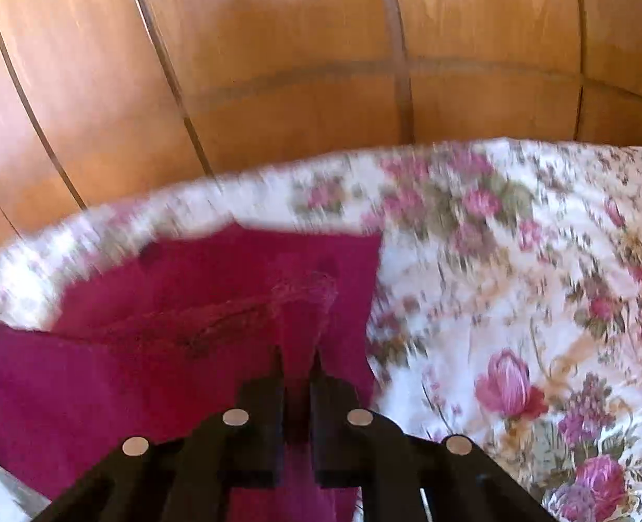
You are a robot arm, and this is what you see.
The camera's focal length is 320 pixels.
Operator: If I'm looking through this camera, how far away is the surface at (220, 199)?
Robot: 45.9 centimeters
Operator: Is the separation between the surface at (292, 97) and the camera under 30 centimeters? (yes/no)
Robot: No
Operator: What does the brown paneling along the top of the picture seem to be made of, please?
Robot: It seems to be made of wood.
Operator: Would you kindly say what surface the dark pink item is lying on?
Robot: A flower-patterned cloth
Operator: Does the floral bedspread seen at (527, 293) lie farther from the camera than the surface at (474, 74)? (yes/no)
Robot: No
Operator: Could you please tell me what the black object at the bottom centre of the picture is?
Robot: It is a two-fingered gripper with pale round spots on its black arms.
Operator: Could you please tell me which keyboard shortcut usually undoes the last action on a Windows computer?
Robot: Ctrl+Z
